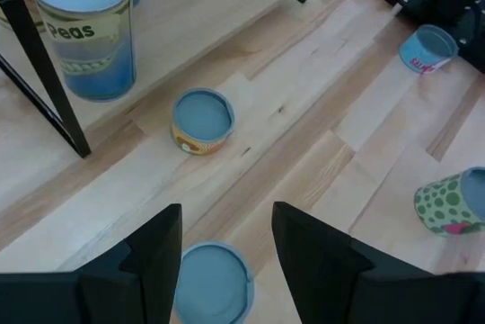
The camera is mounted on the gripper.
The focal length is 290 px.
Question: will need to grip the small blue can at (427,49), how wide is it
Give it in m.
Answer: 0.074m

